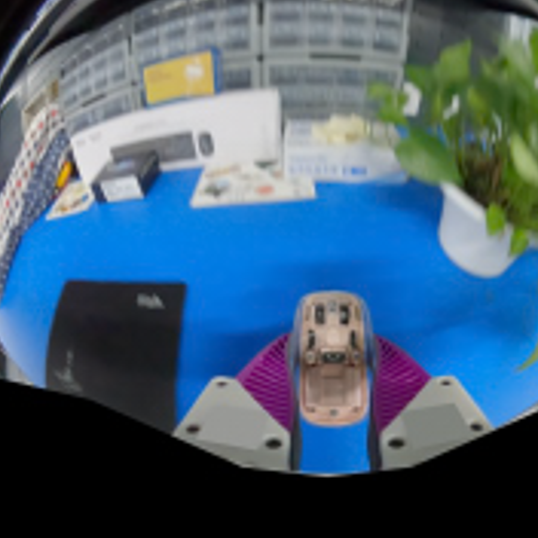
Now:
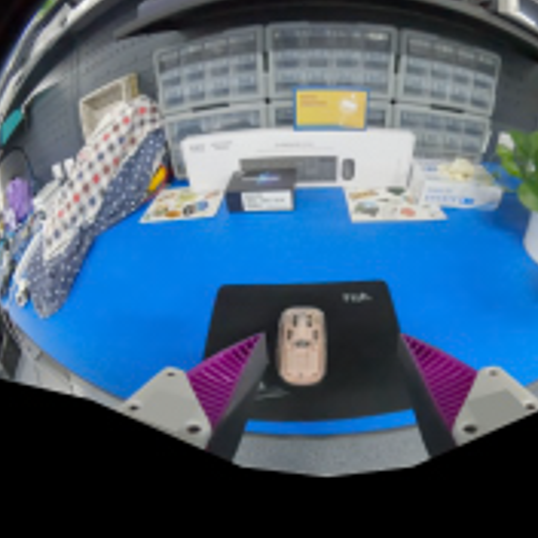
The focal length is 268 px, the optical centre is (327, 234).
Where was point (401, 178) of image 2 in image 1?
[272, 148]
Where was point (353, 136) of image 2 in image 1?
[203, 105]
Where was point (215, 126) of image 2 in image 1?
[98, 118]
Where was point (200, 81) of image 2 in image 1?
[87, 77]
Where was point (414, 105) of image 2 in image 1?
[287, 58]
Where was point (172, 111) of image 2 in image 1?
[69, 110]
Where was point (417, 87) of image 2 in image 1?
[288, 36]
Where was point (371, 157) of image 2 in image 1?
[228, 127]
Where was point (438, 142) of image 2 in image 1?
[328, 99]
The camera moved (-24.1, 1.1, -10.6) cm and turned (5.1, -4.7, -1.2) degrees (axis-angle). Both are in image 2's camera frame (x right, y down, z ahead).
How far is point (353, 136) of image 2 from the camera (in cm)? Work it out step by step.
Match in image 1: (203, 105)
Lens distortion: too large to triangulate
Depth by eye ≈ 54.9 cm
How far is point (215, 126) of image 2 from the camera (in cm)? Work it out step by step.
Match in image 1: (98, 118)
Lens distortion: too large to triangulate
Depth by eye ≈ 57.8 cm
